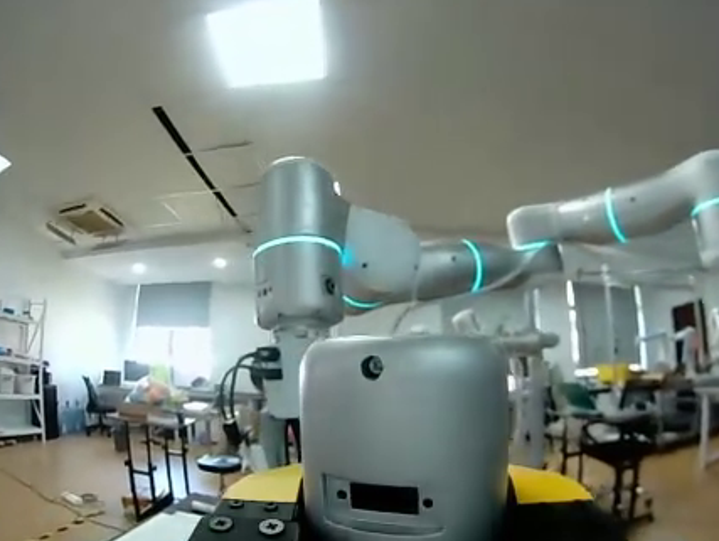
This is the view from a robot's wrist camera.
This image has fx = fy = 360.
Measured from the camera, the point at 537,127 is 2.17m away.
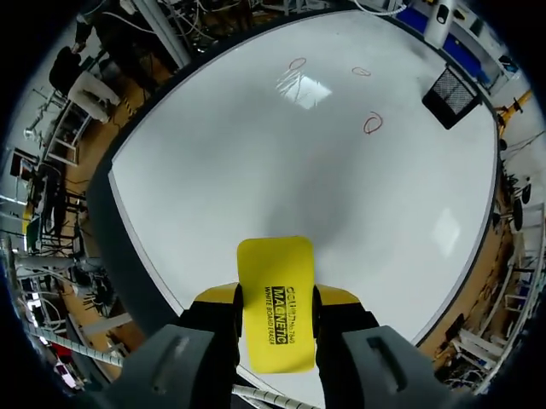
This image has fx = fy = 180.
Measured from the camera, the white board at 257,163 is 0.20m away.
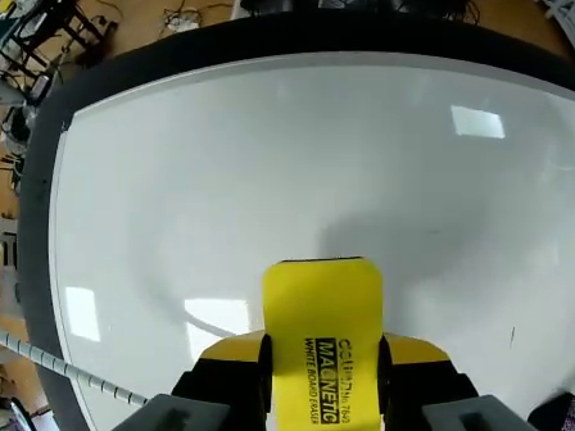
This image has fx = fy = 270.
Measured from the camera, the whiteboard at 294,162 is 0.19m away.
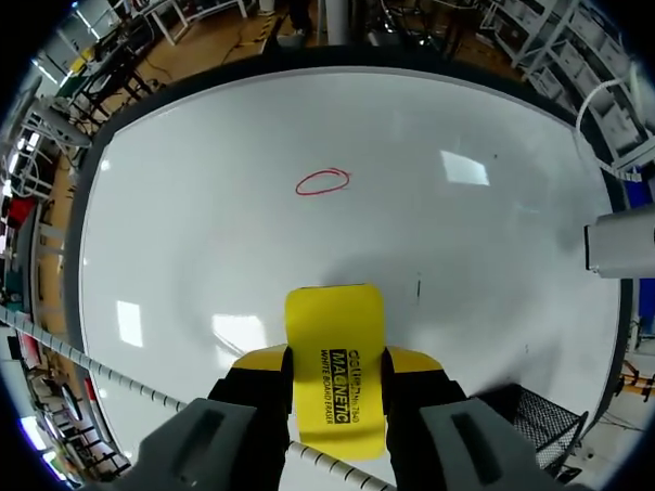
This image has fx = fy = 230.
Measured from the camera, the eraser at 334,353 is 0.10m away.
